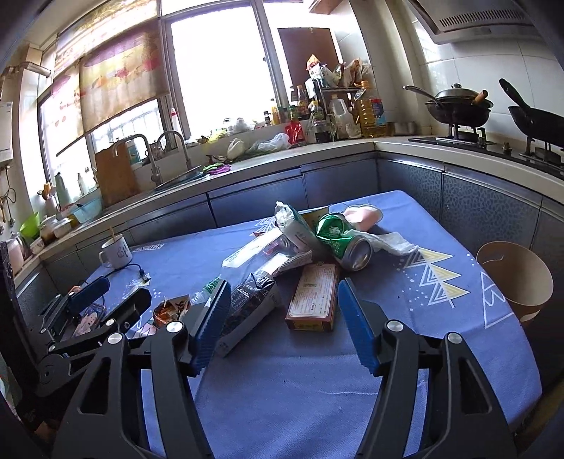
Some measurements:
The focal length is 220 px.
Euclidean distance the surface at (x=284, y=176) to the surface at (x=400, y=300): 0.684 m
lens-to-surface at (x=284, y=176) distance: 0.845 m
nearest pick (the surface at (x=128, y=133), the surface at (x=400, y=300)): the surface at (x=400, y=300)
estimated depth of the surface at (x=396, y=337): 0.069 m
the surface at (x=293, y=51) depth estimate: 1.165 m
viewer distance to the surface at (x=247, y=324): 0.264 m
